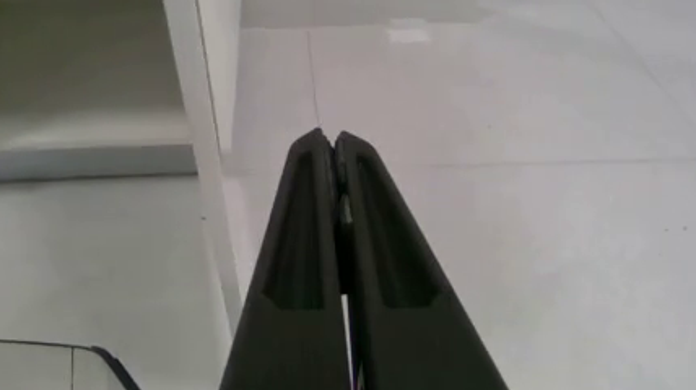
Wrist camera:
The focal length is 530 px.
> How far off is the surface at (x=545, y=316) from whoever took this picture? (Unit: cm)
85.7
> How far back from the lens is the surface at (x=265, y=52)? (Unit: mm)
1239
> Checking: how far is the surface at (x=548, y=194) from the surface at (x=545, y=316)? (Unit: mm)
256
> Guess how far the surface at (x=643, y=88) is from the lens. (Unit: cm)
123.6
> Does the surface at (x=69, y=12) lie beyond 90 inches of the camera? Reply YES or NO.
NO
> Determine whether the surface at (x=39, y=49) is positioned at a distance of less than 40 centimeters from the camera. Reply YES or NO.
NO
